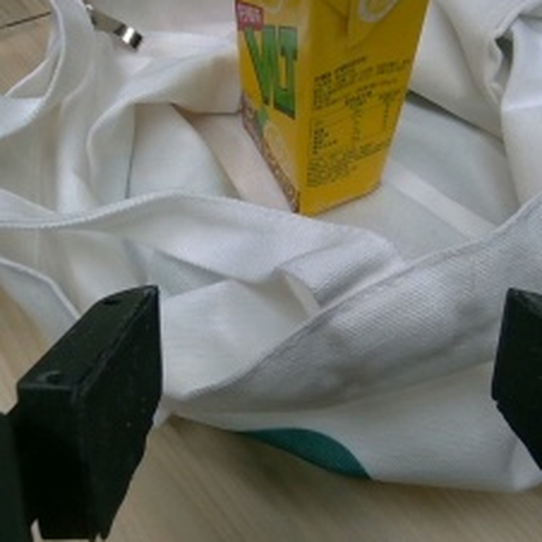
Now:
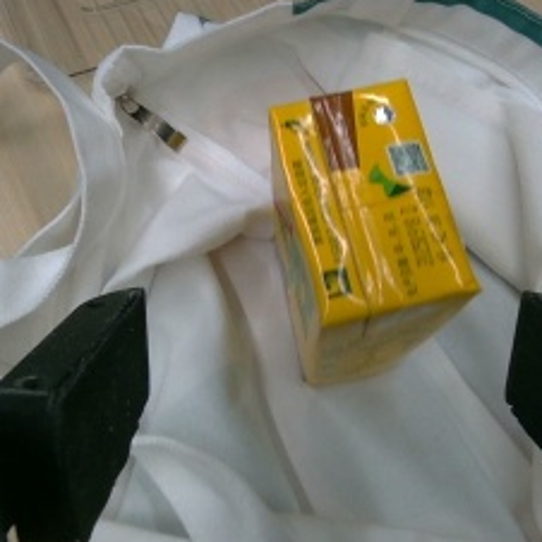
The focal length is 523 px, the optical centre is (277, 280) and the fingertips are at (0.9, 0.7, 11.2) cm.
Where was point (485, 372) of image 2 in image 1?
[458, 185]
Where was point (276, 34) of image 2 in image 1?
out of view
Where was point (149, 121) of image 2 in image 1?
[107, 23]
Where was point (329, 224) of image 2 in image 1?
out of view
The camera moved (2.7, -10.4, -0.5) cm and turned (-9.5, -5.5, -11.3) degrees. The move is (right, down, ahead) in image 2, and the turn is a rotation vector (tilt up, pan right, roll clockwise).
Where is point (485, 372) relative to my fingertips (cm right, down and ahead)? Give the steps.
In image 1: (458, 185)
Lens distortion: small
Corrected for the turn = (458, 185) rotated by (9.5, 5.5, 11.3) degrees = (551, 133)
Disparity in y = 133 - 372 = -239 px
Pixels from centre = 133 - 280 = -147 px
Depth = (focal length * move down - pixels from centre * move ahead) / disparity = (523 * (-10.4) - (-147) * (-0.5)) / (-239) = (-5439.2 - 73.5) / (-239) = -5512.7 / (-239) = 23.1 cm
Right of the camera = (x - centre x) * depth / focal length = (485 - 277) * 23.1 / 523 = 9.2 cm
Down from the camera = (y - centre y) * depth / focal length = (372 - 280) * 23.1 / 523 = 4.1 cm
From the fingertips = (right, down, depth) - fingertips = (9.2, 4.1, 23.1) - (0.9, 0.7, 11.2) = (8.3, 3.4, 11.9) cm
If I closed now, would that point be between the fingertips? no
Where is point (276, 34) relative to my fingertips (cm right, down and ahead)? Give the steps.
In image 1: out of view, so can't triangulate
Depth ≈ 24.0 cm
Right of the camera = (x - centre x) * depth / focal length = (276 - 277) * 24.0 / 523 = 0.0 cm
Down from the camera = (y - centre y) * depth / focal length = (34 - 280) * 24.0 / 523 = -11.3 cm
From the fingertips = (right, down, depth) - fingertips = (0.0, -11.3, 24.0) - (0.9, 0.7, 11.2) = (-0.9, -12.0, 12.8) cm
If I closed now, would that point be between the fingertips? no
